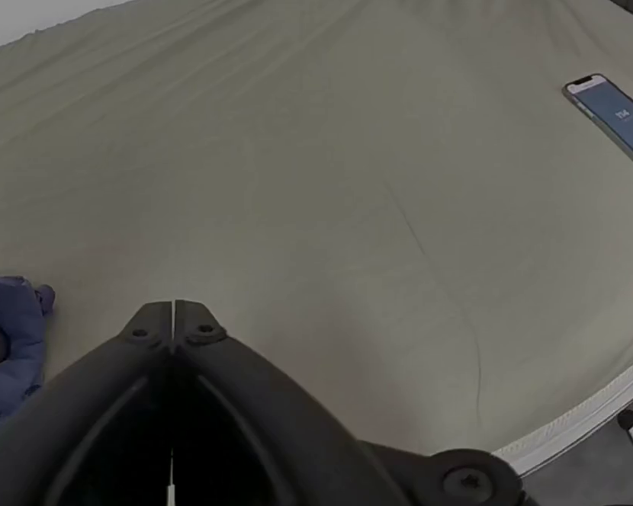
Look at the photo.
(1) What's the front-to-back distance from point x=257, y=366 to point x=383, y=298, relative to the camera?
Solution: 23.3 centimeters
(2) If I'm looking through this camera, how far away is point x=136, y=219?
Solution: 38.5 centimeters
(3) Depth comparison between point x=160, y=19 and point x=335, y=127: which is farther?
Solution: point x=160, y=19
(4) How far back from the lens is point x=427, y=207?
Solution: 37.2 centimeters
(5) Along the viewing direction, how far away is point x=549, y=27?
Solution: 52.4 centimeters
